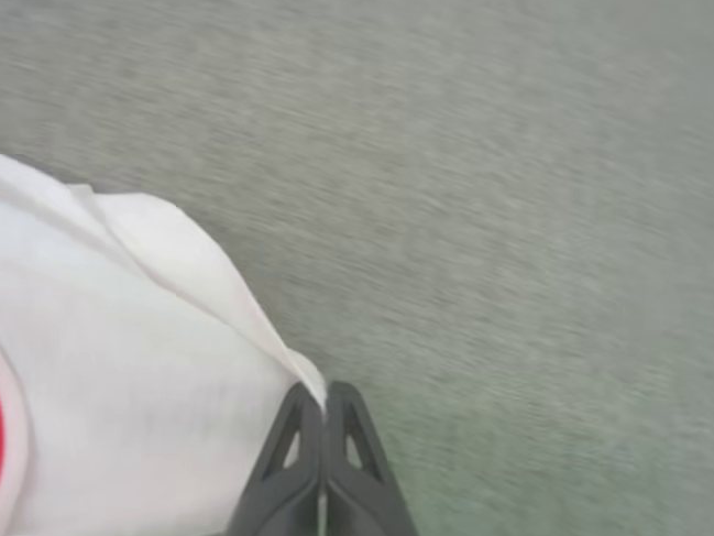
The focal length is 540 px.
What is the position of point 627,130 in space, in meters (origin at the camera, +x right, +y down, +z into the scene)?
(0.090, -0.045, 0.192)

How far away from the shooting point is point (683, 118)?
0.658ft

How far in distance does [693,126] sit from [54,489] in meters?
0.223

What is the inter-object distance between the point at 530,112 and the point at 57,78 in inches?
5.70

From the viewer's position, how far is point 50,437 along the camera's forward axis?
0.357ft

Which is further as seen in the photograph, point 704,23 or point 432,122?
point 704,23

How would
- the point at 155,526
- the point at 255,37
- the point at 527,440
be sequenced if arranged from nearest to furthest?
the point at 155,526 < the point at 527,440 < the point at 255,37

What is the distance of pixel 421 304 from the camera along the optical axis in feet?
0.492

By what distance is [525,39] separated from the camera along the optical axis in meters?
0.199

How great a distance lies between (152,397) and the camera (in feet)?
0.372

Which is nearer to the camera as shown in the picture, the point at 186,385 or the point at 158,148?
the point at 186,385

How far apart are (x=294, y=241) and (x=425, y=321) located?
4.1 cm

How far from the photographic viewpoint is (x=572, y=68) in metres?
0.198

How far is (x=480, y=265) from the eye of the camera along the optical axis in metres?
0.158

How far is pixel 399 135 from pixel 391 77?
0.022m

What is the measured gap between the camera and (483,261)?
6.26 inches

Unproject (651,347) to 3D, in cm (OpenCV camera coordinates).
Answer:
(8.4, 2.3, 16.1)

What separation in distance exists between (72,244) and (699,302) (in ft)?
0.578

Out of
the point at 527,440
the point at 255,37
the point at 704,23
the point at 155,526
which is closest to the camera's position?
the point at 155,526

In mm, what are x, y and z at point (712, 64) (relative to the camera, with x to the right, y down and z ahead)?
(132, -76, 217)

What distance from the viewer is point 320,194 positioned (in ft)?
0.511

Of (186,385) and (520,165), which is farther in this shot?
(520,165)

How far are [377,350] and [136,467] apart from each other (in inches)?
2.53
